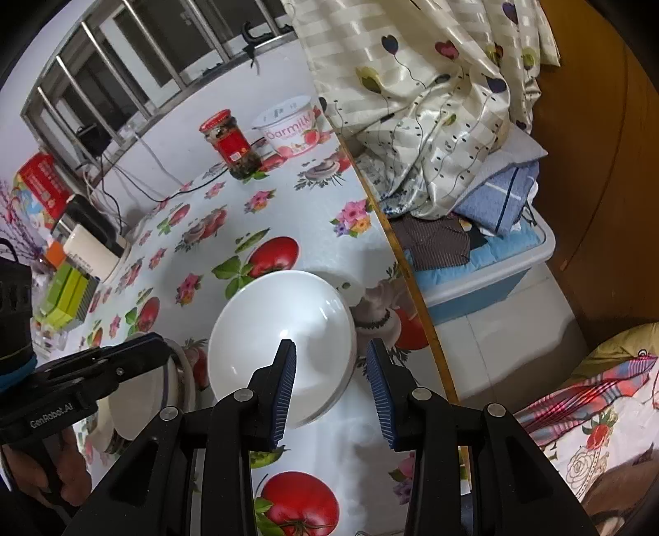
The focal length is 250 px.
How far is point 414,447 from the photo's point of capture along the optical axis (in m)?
0.065

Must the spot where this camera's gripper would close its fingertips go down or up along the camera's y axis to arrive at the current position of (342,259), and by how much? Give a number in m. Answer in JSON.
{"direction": "up", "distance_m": 0.057}

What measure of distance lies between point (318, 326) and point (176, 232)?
16.49 inches

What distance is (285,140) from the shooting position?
0.383m

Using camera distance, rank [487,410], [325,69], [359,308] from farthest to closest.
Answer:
[325,69]
[359,308]
[487,410]

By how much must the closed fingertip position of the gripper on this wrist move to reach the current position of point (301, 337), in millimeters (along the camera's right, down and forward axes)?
(-21, 6, 56)

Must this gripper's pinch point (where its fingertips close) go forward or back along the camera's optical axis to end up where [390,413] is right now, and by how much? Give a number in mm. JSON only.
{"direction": "back", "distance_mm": 56}

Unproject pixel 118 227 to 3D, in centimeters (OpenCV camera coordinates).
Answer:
(-79.3, -19.9, 69.7)

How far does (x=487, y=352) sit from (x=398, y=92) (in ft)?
2.723

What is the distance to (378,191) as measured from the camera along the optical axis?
54.6 cm

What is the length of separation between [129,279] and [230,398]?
1.790 feet

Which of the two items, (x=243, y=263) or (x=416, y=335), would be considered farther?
(x=243, y=263)

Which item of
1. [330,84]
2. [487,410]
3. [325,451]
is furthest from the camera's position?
[330,84]

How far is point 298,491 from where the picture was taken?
0.484 feet

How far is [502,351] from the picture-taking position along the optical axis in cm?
71.8

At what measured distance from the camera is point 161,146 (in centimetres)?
55.4

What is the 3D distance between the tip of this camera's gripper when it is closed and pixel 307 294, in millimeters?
58

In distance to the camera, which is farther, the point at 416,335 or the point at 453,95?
the point at 453,95

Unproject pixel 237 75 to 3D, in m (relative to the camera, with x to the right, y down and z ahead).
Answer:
(-0.233, -0.522, 0.456)

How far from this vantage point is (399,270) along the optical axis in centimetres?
21.2

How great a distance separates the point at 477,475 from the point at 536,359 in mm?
947

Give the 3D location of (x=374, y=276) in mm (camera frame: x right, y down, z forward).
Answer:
(40, -3, 225)

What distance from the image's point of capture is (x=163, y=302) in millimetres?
333

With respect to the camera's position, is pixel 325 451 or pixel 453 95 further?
pixel 453 95

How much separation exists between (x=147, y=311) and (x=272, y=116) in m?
0.399

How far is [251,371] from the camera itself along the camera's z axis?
17.7 cm
